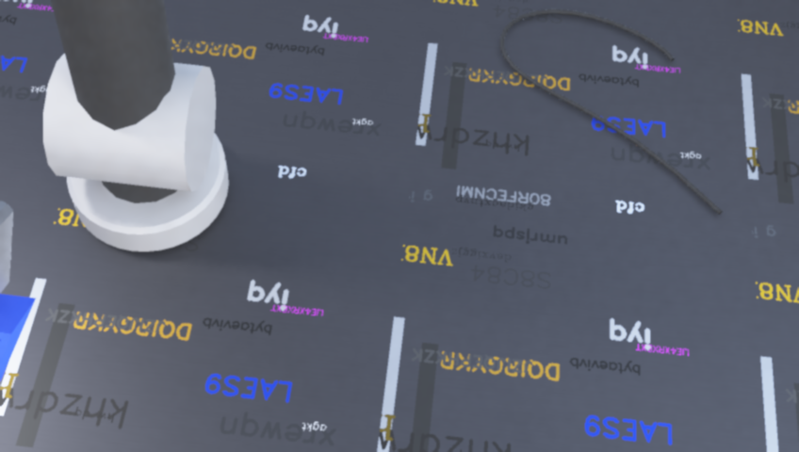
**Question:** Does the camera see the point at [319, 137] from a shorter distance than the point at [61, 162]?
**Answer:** No.

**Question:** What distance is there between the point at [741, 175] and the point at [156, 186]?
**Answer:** Close to 0.511 meters.

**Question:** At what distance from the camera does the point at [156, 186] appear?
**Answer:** 0.910 meters or so.

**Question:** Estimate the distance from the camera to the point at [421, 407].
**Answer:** It's roughly 0.896 meters from the lens.

